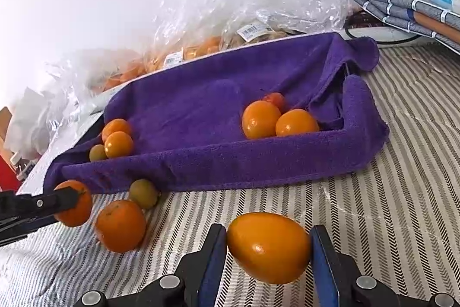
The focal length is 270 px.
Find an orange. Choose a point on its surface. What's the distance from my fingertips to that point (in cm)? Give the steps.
Where the fingertips would meet: pixel (269, 237), depth ≈ 12.9 cm
Orange: pixel (269, 247), depth ≈ 10.2 cm
Forward = object depth − fingertip depth = 10.2 − 12.9 = -2.7 cm
Right of the fingertips ≈ 0.0 cm
Down from the fingertips ≈ -0.4 cm
Straight-line distance = √(forward² + right² + down²) = √((-2.7)² + 0.0² + (-0.4)²) = 2.7 cm
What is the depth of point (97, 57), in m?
0.413
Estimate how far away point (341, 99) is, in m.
0.214
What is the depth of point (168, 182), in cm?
20.2
